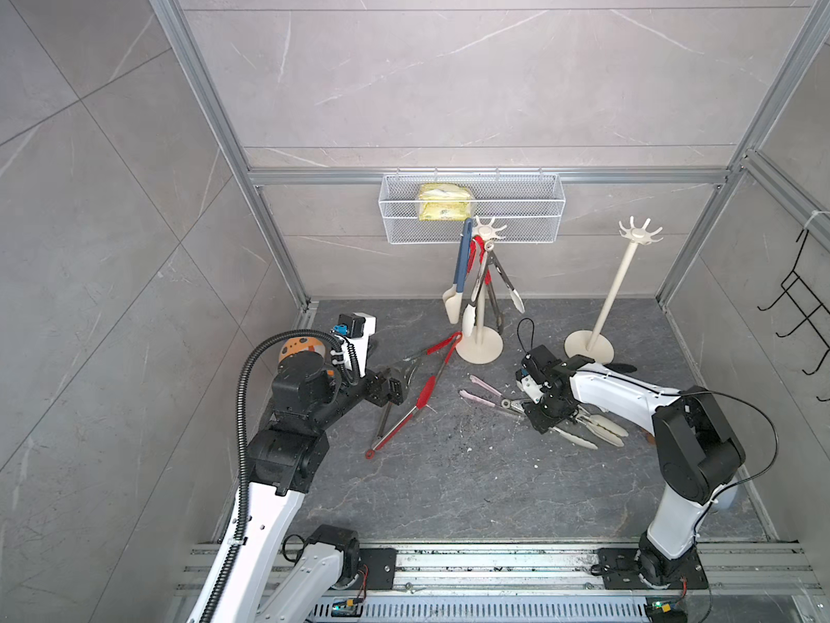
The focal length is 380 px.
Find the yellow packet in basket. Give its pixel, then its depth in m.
(432, 191), 0.856 m
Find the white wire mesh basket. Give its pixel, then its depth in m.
(435, 208), 0.873 m
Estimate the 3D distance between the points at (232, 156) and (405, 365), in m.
0.709
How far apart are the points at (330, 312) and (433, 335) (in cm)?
34.8
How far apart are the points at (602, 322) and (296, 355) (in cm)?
78.0
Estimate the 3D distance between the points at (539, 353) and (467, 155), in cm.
50.1
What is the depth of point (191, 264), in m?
0.778
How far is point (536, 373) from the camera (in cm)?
77.9
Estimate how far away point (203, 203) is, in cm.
81.1
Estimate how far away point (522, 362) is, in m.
0.808
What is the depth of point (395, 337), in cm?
113.5
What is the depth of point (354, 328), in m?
0.537
